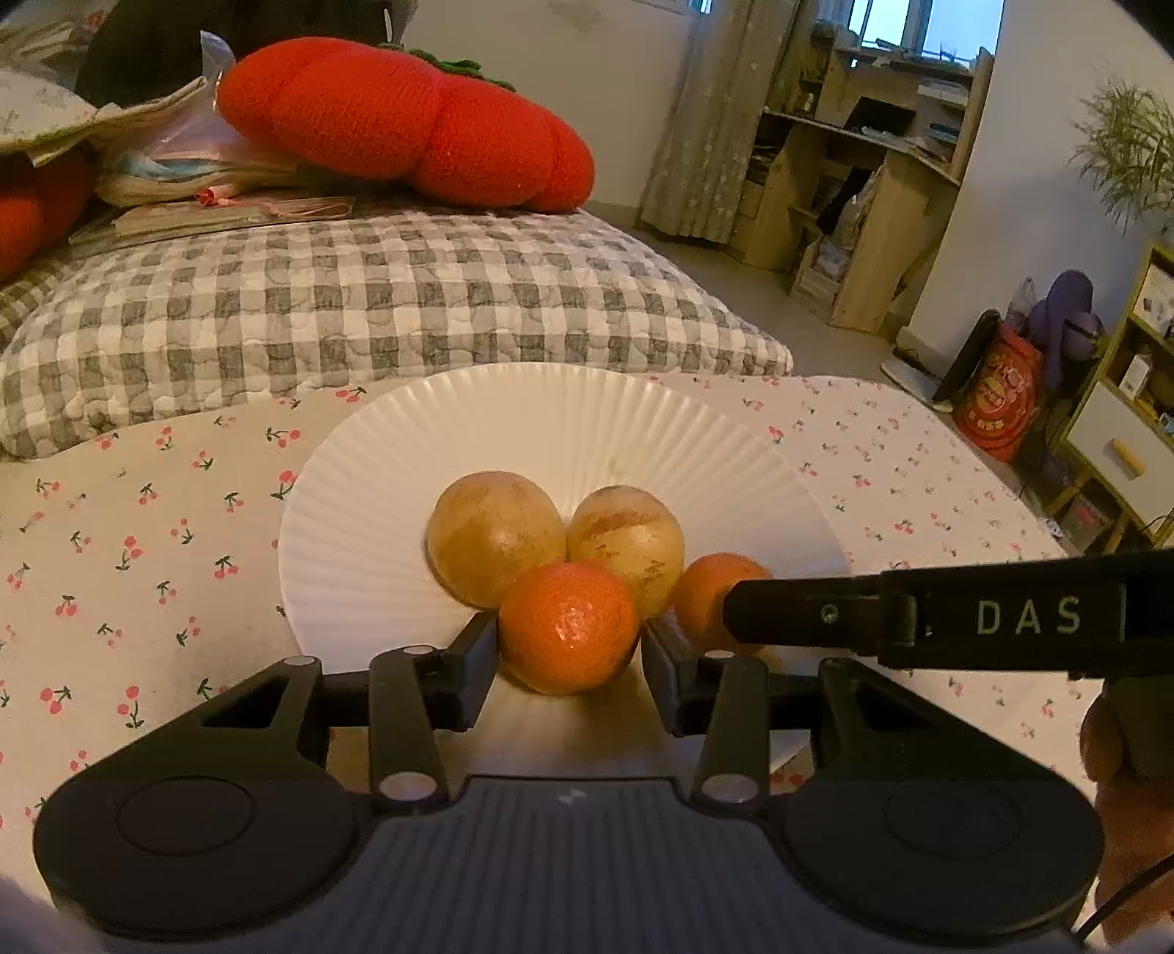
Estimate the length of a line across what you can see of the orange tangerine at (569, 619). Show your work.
True size ≈ 3.7 cm
Opposite edges: (569, 562), (569, 695)
Size in pixels = 695 - 562 = 133 px
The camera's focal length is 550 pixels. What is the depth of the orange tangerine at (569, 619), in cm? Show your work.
Depth = focal length · true size / size in pixels = 550 · 3.7 / 133 = 15.3 cm
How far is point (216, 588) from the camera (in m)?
0.184
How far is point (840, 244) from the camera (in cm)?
154.0
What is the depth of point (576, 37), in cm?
152.8
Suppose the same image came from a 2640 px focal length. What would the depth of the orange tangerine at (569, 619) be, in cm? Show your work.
Depth = focal length · true size / size in pixels = 2640 · 3.7 / 133 = 73.4 cm
